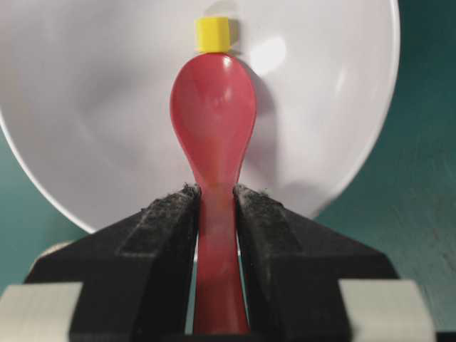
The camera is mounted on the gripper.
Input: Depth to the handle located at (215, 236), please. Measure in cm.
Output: 15.3 centimetres
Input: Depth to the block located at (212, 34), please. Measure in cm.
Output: 20.6 centimetres
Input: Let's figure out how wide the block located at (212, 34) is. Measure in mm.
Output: 14 millimetres
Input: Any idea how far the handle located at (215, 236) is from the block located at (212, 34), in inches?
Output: 3.9 inches
